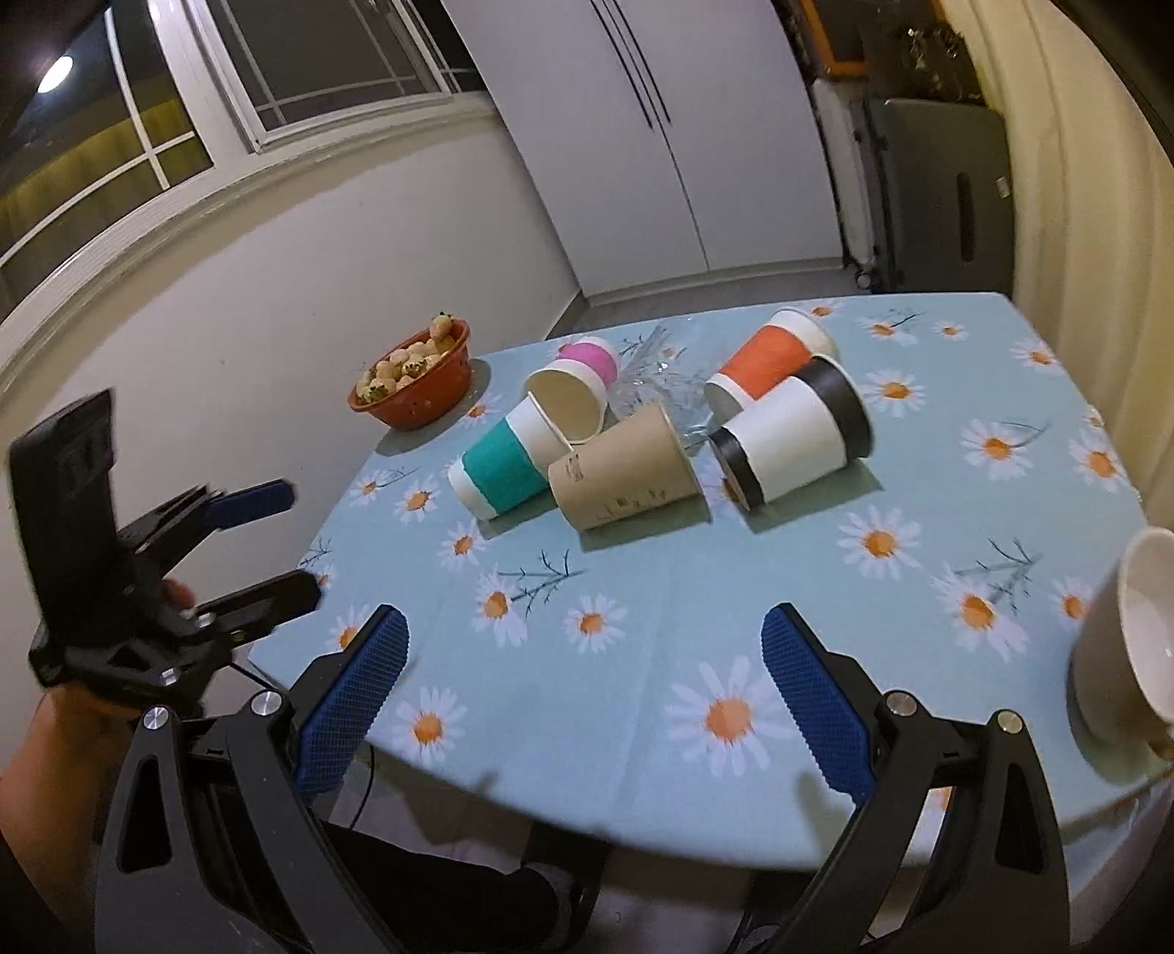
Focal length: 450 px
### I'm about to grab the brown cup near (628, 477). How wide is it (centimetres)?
roughly 5.9 cm

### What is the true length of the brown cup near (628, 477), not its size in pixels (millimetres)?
roughly 86 mm

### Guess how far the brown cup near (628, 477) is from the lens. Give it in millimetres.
roughly 274 mm

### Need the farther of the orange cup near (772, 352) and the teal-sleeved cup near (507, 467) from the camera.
the teal-sleeved cup

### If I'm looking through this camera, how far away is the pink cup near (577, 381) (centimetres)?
roughly 35.2 cm

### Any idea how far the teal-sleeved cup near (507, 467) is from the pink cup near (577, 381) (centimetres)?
roughly 8.9 cm

